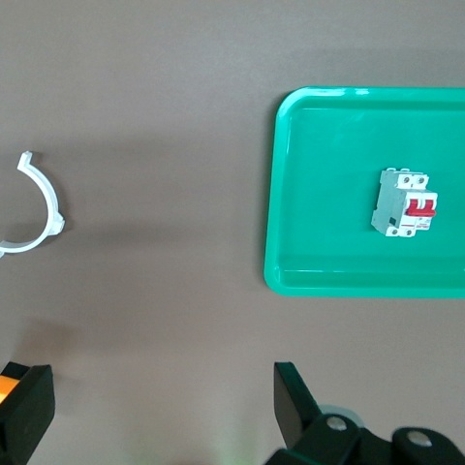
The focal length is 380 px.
Question: my fingertips and the green tray at (337, 135), less than 700 mm apart? Return a boolean.
Answer: True

Question: In the end effector frame, what up/down move lines me up with the white circuit breaker at (404, 212)?
Answer: Up: 54 mm.

Question: Left of the end effector or right of it, where's the white circuit breaker at (404, 212)?
Answer: Right.

Question: In the approach direction, what's the distance between the fingertips and the white circuit breaker at (404, 212)?
Answer: About 263 mm.

